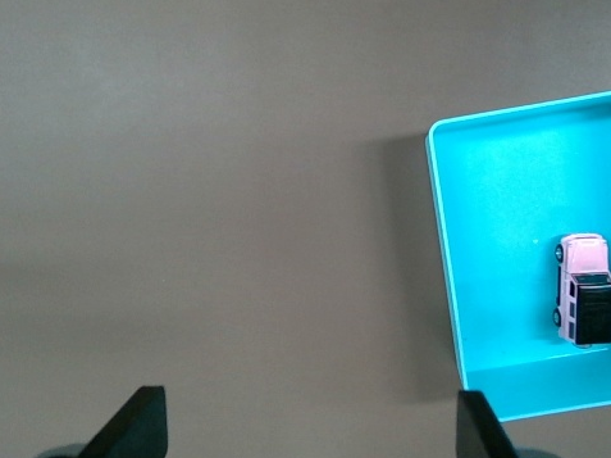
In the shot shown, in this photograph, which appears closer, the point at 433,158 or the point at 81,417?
the point at 433,158

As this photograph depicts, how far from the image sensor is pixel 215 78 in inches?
21.46

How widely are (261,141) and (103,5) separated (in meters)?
0.222

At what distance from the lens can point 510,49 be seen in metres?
0.519

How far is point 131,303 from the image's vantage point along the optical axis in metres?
0.598

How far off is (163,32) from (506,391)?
1.771 feet

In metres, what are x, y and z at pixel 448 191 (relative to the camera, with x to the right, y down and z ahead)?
(0.162, -0.042, 0.546)

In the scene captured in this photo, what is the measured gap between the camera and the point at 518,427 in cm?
58.4

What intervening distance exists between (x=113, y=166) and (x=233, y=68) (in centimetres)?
17.4

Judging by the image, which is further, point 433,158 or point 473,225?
point 473,225

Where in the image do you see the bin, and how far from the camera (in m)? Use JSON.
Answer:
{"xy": [513, 194], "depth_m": 0.545}

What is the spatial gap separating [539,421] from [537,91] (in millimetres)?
393

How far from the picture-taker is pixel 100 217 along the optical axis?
58.4cm

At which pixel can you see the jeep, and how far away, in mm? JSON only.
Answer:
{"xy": [586, 288], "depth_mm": 496}

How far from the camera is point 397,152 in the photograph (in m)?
0.544

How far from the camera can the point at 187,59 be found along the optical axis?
0.545 m

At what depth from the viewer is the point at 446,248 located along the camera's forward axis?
19.13 inches

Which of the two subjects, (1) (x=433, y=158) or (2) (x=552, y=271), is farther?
(2) (x=552, y=271)

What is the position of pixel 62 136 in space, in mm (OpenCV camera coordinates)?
(-269, -103, 572)
